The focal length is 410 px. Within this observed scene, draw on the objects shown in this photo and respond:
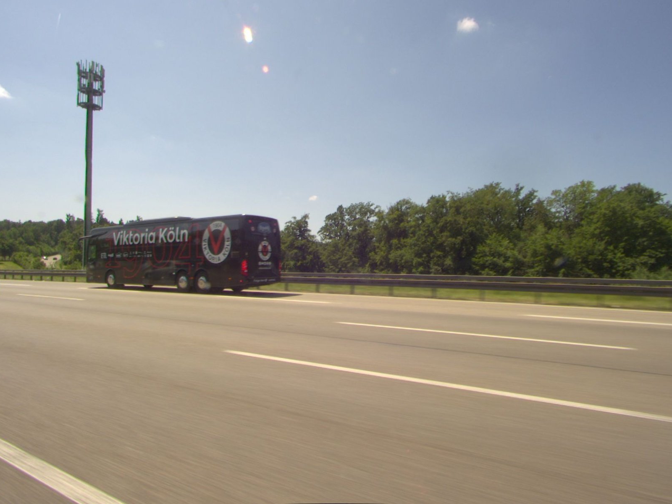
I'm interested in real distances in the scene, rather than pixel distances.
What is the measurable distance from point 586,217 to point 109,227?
81.8m

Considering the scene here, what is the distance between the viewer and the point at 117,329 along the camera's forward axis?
30.7 ft

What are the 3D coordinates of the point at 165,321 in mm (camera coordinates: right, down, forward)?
(-4452, 1754, 10690)

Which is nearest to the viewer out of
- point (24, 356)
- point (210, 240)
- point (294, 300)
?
point (24, 356)

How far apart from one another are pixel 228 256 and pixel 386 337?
38.0 ft

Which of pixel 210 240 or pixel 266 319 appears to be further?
pixel 210 240

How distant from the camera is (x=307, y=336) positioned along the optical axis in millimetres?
8443

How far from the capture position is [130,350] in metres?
7.12

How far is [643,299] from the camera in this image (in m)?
16.3

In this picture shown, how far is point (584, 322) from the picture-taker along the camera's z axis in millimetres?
10400

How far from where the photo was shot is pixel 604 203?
76151 millimetres

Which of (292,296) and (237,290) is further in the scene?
(237,290)

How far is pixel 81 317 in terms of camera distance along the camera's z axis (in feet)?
37.9

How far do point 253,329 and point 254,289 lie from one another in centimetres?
1103

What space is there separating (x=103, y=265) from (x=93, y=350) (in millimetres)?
18467

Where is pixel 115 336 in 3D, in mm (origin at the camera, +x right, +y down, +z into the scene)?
(-4631, 1697, 8594)

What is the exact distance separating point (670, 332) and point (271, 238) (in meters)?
13.8

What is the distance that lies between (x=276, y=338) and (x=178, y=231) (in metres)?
13.8

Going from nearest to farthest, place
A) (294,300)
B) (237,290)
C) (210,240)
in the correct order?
(294,300)
(210,240)
(237,290)

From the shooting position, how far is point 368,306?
45.6 feet

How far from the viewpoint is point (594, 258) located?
69912 millimetres

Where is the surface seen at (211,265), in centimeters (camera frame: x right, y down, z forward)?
(-569, 61, 1872)
